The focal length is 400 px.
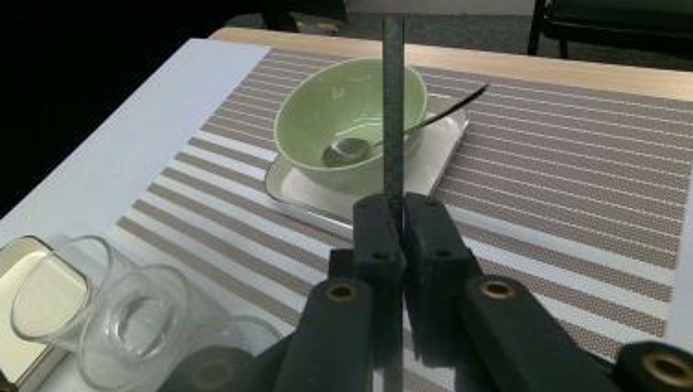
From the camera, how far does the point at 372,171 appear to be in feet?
0.919

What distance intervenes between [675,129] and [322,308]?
0.345 metres

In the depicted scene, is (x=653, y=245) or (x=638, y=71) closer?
(x=653, y=245)

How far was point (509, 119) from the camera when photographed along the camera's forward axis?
1.127ft

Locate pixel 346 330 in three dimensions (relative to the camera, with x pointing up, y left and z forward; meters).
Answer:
(-0.021, 0.000, 0.061)

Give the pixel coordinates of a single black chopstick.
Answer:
(392, 95)

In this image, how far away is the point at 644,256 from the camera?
247 millimetres

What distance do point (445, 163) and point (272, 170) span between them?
15.4 centimetres

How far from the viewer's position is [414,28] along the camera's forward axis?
62.30 inches

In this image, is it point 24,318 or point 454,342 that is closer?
point 454,342

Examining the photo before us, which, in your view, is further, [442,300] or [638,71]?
[638,71]

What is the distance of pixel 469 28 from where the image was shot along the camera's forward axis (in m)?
1.488

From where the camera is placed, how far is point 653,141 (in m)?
0.292

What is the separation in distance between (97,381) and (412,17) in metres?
1.686

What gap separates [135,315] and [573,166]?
0.328 meters

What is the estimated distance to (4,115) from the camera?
3.450ft

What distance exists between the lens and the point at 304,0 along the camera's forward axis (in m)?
1.546

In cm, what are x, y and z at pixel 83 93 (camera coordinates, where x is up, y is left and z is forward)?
(30.7, 78.3, 121.1)
